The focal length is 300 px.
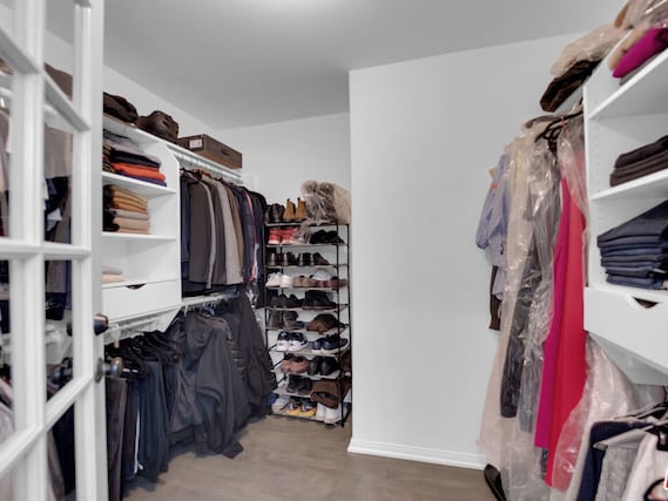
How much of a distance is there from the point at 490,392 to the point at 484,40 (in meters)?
1.85

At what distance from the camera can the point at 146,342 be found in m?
1.86

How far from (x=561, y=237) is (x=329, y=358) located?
5.55ft

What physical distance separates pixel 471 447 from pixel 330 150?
2.28 metres

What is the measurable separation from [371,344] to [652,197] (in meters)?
1.45

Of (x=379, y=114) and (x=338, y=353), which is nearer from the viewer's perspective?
(x=379, y=114)

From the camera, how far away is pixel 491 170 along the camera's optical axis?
165 centimetres

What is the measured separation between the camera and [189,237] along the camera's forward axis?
197cm

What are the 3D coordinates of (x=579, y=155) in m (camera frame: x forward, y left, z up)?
(1.07, -0.90, 0.35)

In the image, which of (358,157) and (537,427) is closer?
(537,427)

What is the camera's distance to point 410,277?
182 cm

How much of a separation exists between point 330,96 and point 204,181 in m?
1.09

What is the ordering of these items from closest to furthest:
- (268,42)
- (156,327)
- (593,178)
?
1. (593,178)
2. (268,42)
3. (156,327)

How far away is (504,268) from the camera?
54.5 inches

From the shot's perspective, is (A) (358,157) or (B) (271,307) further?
(B) (271,307)

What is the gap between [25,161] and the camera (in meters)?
0.53

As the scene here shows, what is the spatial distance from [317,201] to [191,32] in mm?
1135

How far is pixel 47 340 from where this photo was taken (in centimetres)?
59

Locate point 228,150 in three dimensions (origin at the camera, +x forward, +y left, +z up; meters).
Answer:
(2.44, 0.83, 0.79)

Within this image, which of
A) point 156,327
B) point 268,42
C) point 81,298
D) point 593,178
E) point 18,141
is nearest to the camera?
point 18,141

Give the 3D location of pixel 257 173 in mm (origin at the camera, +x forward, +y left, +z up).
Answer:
(2755, 682, 697)

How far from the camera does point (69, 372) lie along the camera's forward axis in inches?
27.4

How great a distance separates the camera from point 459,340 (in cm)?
174
